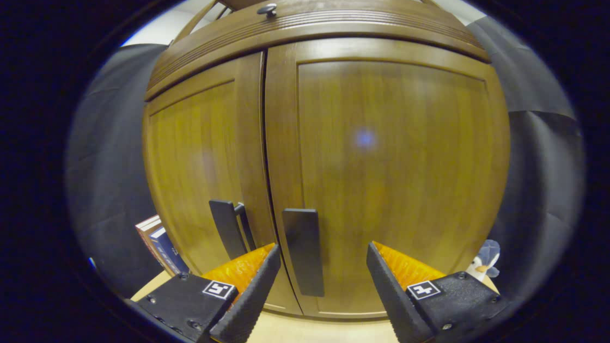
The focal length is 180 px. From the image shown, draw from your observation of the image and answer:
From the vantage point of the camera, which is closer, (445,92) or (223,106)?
(445,92)

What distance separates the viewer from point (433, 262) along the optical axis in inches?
6.32

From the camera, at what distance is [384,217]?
0.161 m

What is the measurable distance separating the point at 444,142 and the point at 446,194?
65mm

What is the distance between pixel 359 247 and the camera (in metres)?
0.175

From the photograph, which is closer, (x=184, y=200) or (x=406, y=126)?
(x=406, y=126)

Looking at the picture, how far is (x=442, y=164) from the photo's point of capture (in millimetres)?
134

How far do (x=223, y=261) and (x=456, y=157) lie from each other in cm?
36.6

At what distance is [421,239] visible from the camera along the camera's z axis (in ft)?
0.516

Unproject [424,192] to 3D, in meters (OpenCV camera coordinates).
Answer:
(0.120, 0.023, 0.145)

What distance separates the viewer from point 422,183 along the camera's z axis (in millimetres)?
144

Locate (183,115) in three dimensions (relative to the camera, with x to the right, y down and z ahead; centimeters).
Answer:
(-17.1, -8.8, 18.6)

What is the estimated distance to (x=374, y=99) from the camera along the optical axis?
13.5cm

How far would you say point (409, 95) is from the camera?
126 mm

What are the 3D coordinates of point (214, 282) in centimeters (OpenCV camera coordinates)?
(-5.6, 7.2, 7.2)

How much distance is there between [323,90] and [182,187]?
0.778 feet

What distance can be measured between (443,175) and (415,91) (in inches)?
3.92

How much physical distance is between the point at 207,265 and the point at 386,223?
33.3cm

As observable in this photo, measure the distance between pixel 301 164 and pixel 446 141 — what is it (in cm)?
15.0

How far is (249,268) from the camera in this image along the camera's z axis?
0.102 metres
